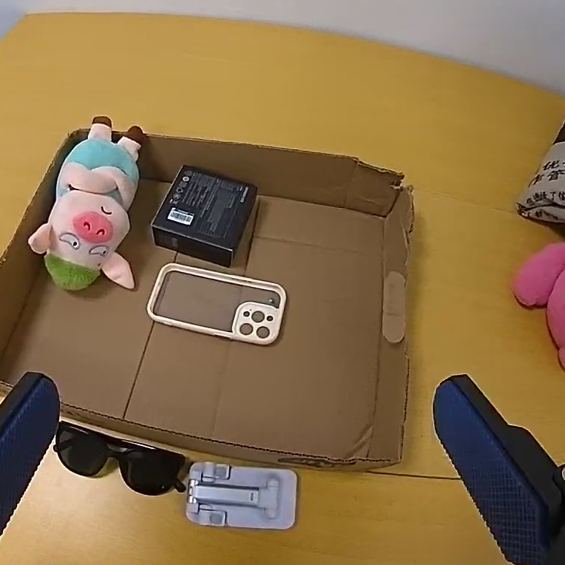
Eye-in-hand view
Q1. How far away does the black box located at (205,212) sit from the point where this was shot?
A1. 0.533 m

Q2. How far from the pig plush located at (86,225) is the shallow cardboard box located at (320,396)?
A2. 0.305 m

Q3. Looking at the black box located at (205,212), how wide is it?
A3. 0.104 m

